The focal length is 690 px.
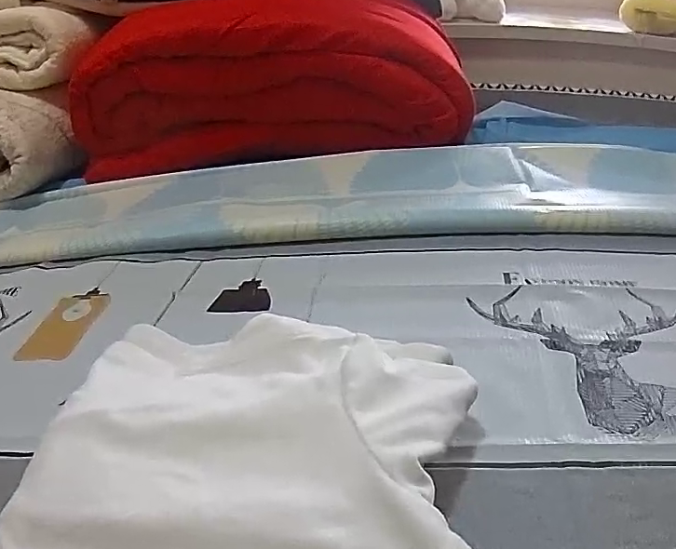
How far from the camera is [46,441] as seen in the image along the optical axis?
1.266 ft

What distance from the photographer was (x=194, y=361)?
497mm

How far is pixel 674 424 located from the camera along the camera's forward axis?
0.417 m

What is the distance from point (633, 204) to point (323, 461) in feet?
1.872

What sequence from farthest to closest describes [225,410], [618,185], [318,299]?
1. [618,185]
2. [318,299]
3. [225,410]

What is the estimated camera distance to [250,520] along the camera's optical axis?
0.319m

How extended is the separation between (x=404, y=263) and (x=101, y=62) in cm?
57.3

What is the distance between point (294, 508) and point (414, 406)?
0.322 ft

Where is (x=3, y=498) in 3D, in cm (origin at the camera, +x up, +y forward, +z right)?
(-13.9, 41.0, -22.6)

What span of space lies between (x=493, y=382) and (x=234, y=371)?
0.596 ft

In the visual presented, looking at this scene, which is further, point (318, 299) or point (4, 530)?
point (318, 299)

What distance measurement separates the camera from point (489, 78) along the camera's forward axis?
1.402 meters

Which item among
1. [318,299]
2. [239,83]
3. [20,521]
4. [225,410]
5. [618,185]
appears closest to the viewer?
[20,521]

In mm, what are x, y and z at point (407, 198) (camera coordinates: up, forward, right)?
(89, 808, 79)

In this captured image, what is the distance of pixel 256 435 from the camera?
0.376 meters

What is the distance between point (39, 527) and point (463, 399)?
0.252 meters

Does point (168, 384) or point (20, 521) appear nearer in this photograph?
point (20, 521)

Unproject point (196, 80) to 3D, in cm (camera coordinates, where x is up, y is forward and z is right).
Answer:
(27.8, 94.4, -19.6)

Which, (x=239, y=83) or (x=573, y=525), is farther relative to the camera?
(x=239, y=83)

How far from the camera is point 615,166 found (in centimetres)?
88.2

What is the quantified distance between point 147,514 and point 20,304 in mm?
438

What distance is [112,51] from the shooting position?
0.941m

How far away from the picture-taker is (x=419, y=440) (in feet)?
1.189
